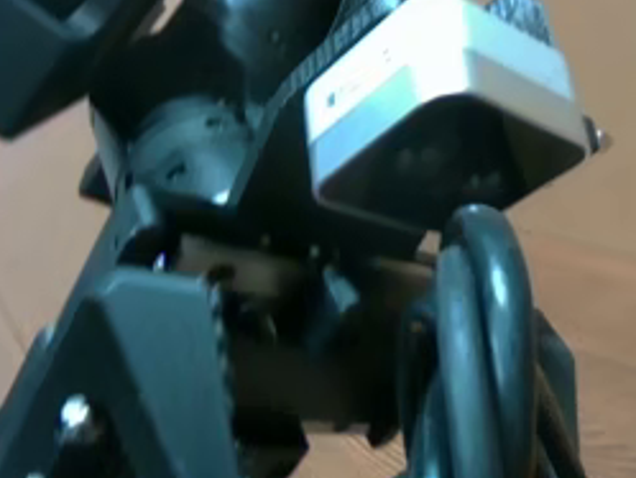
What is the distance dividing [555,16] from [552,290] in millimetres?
310

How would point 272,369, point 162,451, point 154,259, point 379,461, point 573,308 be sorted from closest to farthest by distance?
1. point 162,451
2. point 154,259
3. point 272,369
4. point 379,461
5. point 573,308

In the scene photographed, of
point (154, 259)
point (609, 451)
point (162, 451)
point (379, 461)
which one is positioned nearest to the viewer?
point (162, 451)

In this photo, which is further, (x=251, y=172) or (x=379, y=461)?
(x=379, y=461)

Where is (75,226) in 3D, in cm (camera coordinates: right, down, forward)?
(-25.5, -1.2, 97.6)

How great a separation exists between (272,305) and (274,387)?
22 mm

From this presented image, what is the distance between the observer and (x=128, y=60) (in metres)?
0.251

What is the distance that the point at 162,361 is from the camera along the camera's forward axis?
0.472 feet

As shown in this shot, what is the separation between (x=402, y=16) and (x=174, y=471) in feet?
0.293

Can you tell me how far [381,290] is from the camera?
19.3 centimetres

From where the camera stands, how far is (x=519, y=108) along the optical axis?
145 mm

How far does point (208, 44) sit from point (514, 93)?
121 mm

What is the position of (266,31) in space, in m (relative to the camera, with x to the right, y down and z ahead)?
(-0.012, -0.053, 0.224)

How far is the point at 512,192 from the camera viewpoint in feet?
0.546

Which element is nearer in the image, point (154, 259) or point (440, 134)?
point (440, 134)

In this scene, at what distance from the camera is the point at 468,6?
0.146 meters

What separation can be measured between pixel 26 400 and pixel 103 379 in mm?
22

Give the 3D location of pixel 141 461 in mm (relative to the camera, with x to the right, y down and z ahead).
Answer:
(-28, 37, 144)

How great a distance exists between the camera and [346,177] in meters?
0.161

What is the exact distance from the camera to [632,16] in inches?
31.75

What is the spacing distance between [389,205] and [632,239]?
2.710ft

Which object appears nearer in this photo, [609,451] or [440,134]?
[440,134]

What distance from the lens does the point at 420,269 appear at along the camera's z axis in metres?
0.201
